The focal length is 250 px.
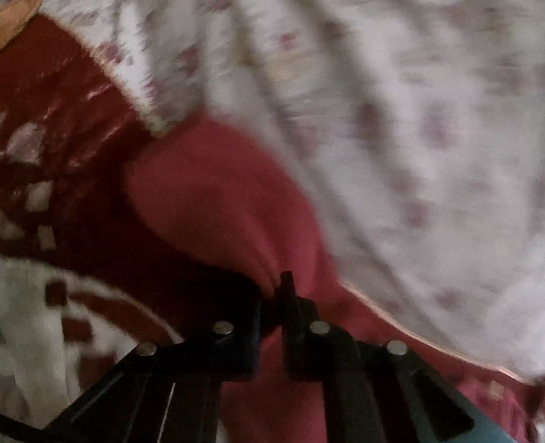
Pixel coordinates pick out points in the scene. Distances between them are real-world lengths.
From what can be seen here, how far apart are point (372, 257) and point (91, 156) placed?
0.184m

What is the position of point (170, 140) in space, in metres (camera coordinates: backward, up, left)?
(-0.124, 0.044, 0.056)

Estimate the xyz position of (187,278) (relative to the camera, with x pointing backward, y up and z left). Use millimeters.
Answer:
(-123, -30, 44)

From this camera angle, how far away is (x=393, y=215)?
0.453 ft

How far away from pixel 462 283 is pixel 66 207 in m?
0.265

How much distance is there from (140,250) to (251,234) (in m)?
0.062

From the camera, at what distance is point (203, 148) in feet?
0.402

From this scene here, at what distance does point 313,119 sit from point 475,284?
0.172m

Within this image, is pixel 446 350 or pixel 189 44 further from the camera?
pixel 446 350

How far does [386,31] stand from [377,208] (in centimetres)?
11.6

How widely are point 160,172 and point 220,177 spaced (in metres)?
0.033

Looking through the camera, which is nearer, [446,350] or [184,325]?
[184,325]

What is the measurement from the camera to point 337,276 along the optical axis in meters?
0.167

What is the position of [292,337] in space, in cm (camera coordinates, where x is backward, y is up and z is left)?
(-7.8, -4.0, -0.7)

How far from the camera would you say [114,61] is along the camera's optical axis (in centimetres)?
12.6

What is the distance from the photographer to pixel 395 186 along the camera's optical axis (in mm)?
132

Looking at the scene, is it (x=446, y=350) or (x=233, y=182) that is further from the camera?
(x=446, y=350)

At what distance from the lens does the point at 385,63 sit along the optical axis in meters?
0.112

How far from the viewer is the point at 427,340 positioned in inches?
6.84

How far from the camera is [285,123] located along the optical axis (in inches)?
5.21

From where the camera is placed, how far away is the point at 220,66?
5.00 inches
